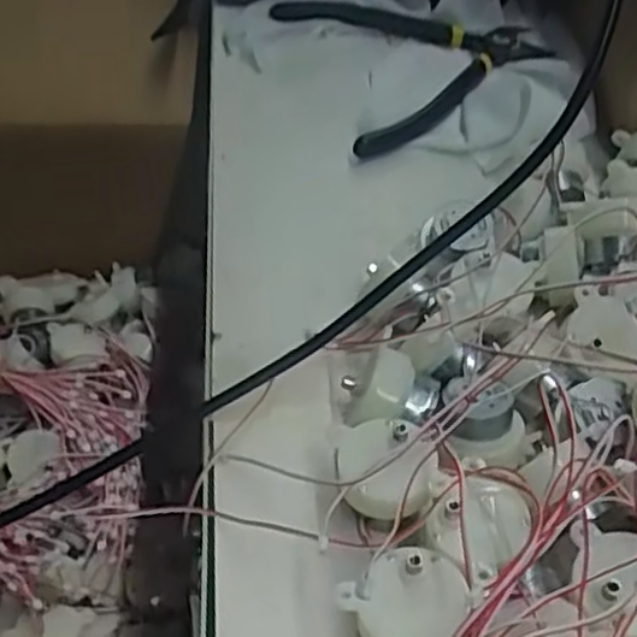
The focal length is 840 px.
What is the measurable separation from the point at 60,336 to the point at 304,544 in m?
0.320

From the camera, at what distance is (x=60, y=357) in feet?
1.750

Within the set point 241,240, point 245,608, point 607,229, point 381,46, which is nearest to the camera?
point 245,608

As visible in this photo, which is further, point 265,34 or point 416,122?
point 265,34

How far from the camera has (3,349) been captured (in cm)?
54.3

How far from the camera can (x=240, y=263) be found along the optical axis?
43.0cm

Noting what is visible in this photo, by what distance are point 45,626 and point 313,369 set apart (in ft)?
0.716

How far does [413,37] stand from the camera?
0.498 metres

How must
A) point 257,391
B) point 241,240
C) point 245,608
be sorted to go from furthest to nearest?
point 241,240 > point 257,391 > point 245,608

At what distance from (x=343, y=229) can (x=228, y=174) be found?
0.214ft

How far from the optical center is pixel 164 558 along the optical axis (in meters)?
0.464

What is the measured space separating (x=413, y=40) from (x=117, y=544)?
0.331 metres

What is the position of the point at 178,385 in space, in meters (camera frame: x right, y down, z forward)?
(-0.083, 0.040, 0.504)

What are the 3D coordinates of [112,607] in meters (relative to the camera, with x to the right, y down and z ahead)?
(-0.111, 0.156, 0.455)

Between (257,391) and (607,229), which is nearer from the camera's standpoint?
(257,391)

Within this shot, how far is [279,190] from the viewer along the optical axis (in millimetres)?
435

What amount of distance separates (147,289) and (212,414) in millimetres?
286

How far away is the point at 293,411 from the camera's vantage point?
31.6 centimetres

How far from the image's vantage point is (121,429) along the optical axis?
1.614 feet

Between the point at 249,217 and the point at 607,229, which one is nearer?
the point at 607,229

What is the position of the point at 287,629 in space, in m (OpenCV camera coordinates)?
(-0.010, 0.097, 0.261)

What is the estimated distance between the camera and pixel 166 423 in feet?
1.624

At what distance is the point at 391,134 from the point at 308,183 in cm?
4.8
